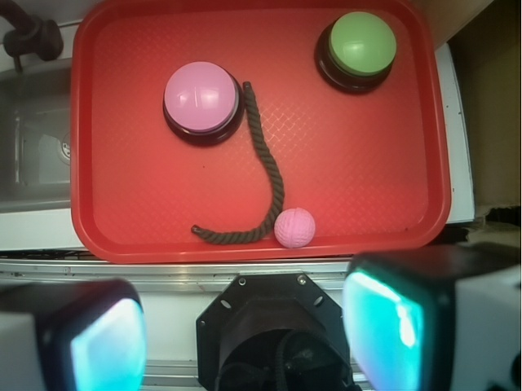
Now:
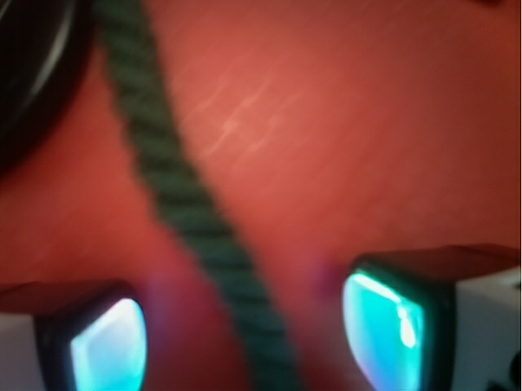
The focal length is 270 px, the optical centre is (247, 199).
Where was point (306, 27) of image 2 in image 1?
[302, 101]
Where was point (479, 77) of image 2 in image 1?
[359, 116]
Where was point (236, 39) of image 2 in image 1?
[281, 104]
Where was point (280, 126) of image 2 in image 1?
[291, 130]
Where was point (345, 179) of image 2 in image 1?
[308, 146]
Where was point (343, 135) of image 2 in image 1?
[309, 133]
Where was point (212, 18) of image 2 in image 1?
[274, 97]
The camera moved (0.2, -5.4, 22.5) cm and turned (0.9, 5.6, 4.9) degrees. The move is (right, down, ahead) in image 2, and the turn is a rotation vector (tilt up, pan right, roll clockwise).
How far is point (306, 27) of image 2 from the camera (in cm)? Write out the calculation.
Match in image 1: (302, 101)
Lens distortion: too large to triangulate
Depth by eye ≈ 8.9 cm
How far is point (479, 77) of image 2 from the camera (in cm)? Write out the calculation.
Match in image 1: (359, 116)
Lens distortion: too large to triangulate
Depth by eye ≈ 9.2 cm
